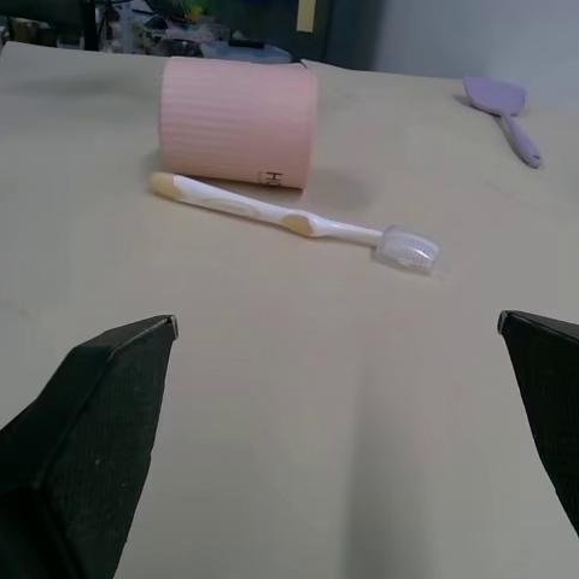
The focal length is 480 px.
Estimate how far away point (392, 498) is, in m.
0.15
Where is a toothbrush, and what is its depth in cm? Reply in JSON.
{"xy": [397, 246], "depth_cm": 27.3}
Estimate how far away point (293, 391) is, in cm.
18.6
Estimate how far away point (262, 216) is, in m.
0.29
